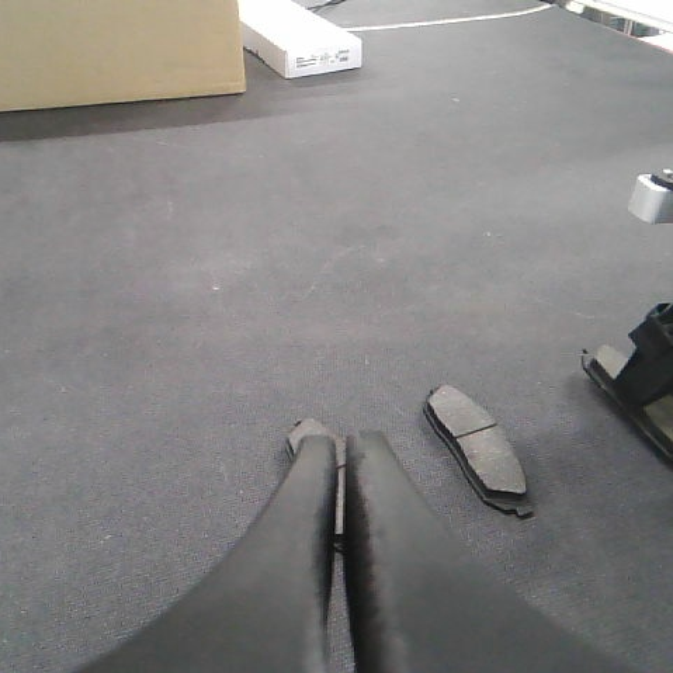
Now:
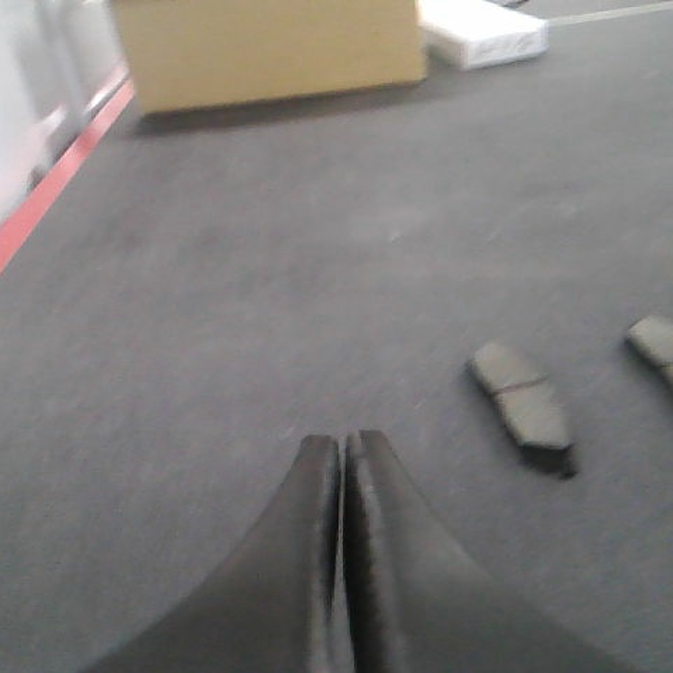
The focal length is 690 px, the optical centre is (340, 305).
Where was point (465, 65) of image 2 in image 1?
[286, 75]
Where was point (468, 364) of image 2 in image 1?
[287, 442]
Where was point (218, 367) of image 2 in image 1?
[28, 459]
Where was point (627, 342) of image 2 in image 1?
[426, 411]
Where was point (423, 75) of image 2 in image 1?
[243, 88]
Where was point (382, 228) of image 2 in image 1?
[203, 278]
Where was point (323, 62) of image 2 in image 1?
[137, 70]
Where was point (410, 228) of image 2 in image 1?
[231, 278]
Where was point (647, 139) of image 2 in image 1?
[449, 178]
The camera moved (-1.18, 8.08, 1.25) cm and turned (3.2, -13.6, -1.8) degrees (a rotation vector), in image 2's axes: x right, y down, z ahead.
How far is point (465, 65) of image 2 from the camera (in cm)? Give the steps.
In image 1: (286, 75)
Lens distortion: small
Corrected for the turn = (286, 75) rotated by (-3.2, 13.6, 1.8) degrees = (457, 116)
Disparity in y = 116 - 65 = 51 px
Pixels from centre = 116 - 305 = -189 px
Depth = (focal length × move down - pixels from centre × move ahead) / disparity = (690 × 8.08 - (-189) × 1.25) / 51 = (5575.2 - (-236.25)) / 51 = 5811.45 / 51 = 114.0 cm
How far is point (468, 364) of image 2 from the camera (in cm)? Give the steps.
In image 1: (287, 442)
Lens distortion: small
Corrected for the turn = (287, 442) rotated by (-3.2, 13.6, 1.8) degrees = (447, 485)
Disparity in y = 485 - 364 = 121 px
Pixels from centre = 485 - 305 = 180 px
Depth = (focal length × move down - pixels from centre × move ahead) / disparity = (690 × 8.08 - 180 × 1.25) / 121 = (5575.2 - 225) / 121 = 5350.2 / 121 = 44.2 cm
